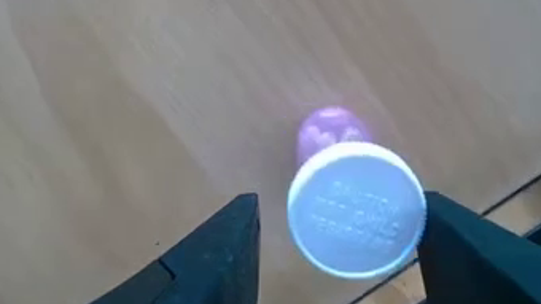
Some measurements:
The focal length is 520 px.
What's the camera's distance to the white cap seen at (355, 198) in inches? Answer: 3.7 inches
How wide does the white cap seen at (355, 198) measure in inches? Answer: 1.0 inches
